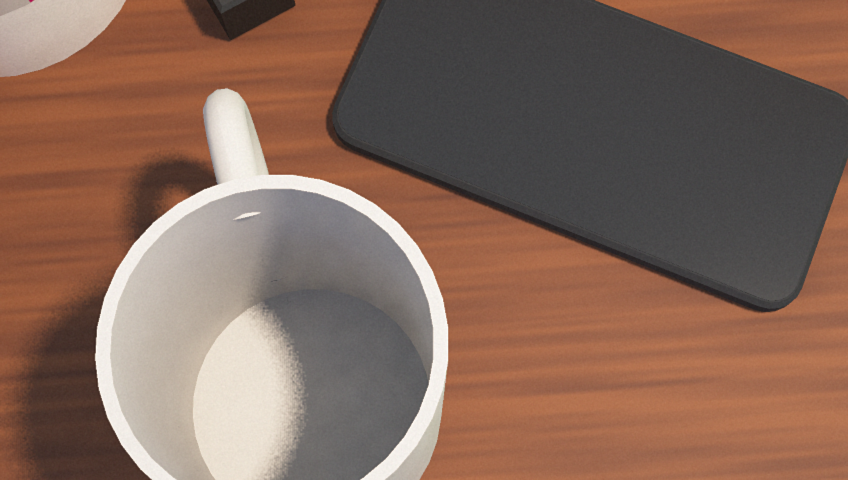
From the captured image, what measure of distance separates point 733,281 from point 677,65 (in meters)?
0.067

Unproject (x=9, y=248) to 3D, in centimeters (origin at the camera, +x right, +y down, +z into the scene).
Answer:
(-12.2, 0.2, 39.1)

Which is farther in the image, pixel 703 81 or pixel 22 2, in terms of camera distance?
pixel 703 81

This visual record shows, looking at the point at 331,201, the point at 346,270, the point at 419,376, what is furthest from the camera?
the point at 419,376

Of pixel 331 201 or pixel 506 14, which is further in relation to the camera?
pixel 506 14

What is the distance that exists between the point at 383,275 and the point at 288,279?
0.047 metres

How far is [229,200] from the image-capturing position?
11.32 inches

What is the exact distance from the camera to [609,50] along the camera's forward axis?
0.398 m

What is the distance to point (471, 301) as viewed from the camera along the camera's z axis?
1.271ft

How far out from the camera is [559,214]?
0.385 meters

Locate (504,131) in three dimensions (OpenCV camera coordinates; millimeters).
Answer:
(24, -32, 392)

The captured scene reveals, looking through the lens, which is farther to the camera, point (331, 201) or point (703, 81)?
point (703, 81)

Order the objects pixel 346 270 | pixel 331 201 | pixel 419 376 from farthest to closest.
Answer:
pixel 419 376 → pixel 346 270 → pixel 331 201

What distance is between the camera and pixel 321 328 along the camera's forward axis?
1.251 feet

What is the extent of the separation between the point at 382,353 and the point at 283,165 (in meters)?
0.065

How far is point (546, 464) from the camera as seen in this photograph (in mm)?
376

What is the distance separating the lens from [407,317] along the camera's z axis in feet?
1.156

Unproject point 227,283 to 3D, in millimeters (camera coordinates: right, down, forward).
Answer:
(-51, 11, 347)

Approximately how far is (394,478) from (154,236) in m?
0.073

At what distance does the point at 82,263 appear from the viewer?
0.390m

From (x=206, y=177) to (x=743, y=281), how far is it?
0.160 metres

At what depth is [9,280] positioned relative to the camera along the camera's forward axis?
0.389m

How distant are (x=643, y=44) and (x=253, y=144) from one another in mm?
126
